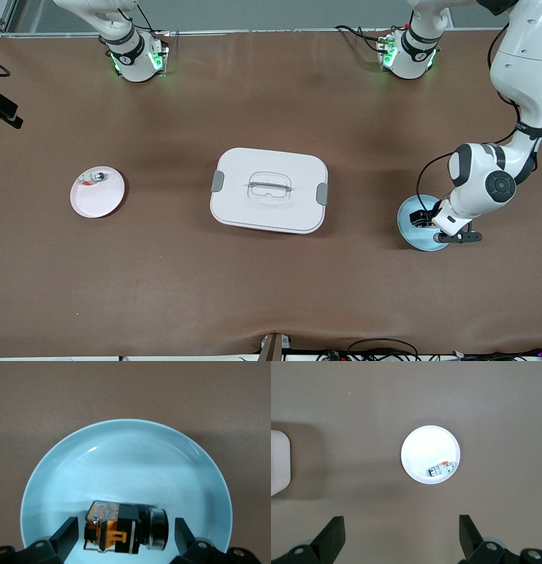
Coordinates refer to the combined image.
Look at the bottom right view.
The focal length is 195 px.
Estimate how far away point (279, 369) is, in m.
0.608
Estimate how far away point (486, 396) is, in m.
0.606
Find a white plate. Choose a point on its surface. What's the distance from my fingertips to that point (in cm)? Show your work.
Where the fingertips would meet: pixel (402, 518), depth ≈ 16.4 cm
White plate: pixel (424, 445), depth ≈ 61.7 cm
Forward = object depth - fingertip depth = 61.7 - 16.4 = 45.3 cm
Right of the fingertips ≈ 4.1 cm
Down from the fingertips ≈ -6.9 cm
Straight-line distance = √(forward² + right² + down²) = √(45.3² + 4.1² + (-6.9)²) = 46.0 cm
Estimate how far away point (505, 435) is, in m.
0.616
